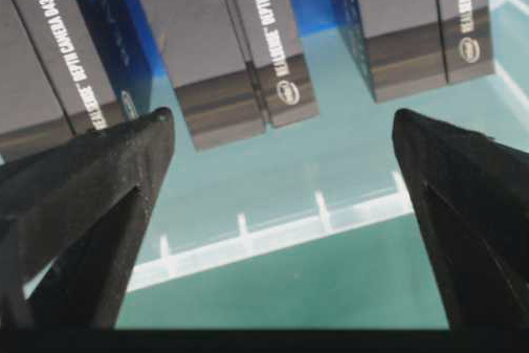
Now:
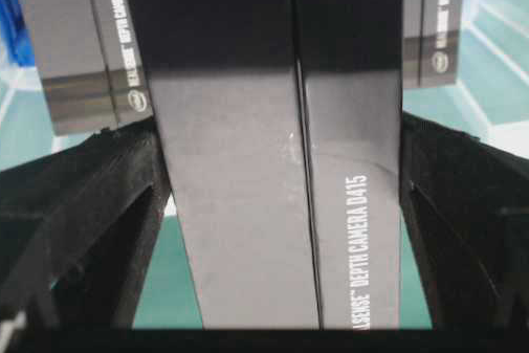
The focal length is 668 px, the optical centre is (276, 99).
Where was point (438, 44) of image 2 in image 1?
[463, 28]
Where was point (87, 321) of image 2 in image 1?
on the gripper
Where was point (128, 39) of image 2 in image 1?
[82, 76]
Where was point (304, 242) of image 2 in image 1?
out of view
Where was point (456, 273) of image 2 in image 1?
on the gripper
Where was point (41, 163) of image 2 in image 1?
on the gripper
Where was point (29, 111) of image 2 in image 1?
hidden
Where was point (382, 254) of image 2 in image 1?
out of view
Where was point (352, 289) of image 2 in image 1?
out of view
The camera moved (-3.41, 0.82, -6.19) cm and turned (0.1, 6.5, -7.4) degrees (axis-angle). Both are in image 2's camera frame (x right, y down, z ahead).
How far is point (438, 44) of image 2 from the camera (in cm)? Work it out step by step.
Same point in image 1: (463, 28)
Lens distortion: small
Corrected for the turn = (463, 28) rotated by (-0.1, -6.5, 7.4) degrees = (391, 50)
Parallax in x = 391 - 438 = -47 px
Pixels from centre = 391 - 276 = 115 px
Depth = (focal length * move right - pixels from centre * move ahead) / parallax = (668 * (-3.41) - 115 * (-6.19)) / (-47) = (-2277.88 - (-711.85)) / (-47) = -1566.03 / (-47) = 33.3 cm
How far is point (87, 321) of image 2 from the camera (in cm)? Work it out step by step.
Same point in image 1: it moves with the camera, so can't triangulate
Depth ~ 12.3 cm
